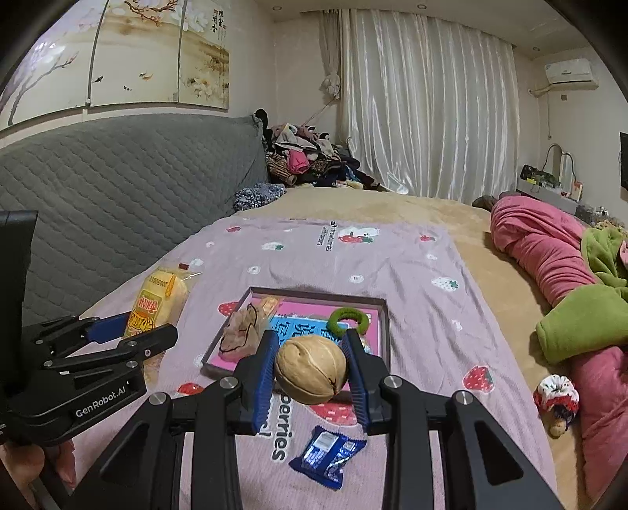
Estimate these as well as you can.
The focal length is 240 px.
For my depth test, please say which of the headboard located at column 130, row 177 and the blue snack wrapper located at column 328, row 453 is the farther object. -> Looks like the headboard.
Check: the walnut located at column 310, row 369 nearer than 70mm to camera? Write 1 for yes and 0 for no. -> 0
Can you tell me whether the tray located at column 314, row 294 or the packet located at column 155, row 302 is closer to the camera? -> Going with the packet.
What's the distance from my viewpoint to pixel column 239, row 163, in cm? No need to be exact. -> The depth is 133cm.
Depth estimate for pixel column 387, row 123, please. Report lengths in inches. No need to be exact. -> 80in or so.
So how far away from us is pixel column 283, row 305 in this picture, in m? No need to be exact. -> I'd say 0.53m.
